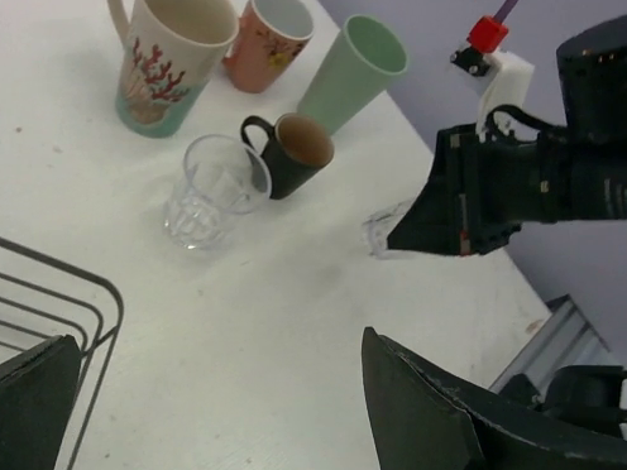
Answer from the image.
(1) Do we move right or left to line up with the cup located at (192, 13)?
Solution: Left
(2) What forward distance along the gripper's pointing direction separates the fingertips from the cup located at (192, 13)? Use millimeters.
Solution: Roughly 423 mm
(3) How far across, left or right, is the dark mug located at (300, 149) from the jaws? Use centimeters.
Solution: Right 7.4 cm
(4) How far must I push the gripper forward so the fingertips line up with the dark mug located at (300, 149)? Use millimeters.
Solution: Roughly 389 mm
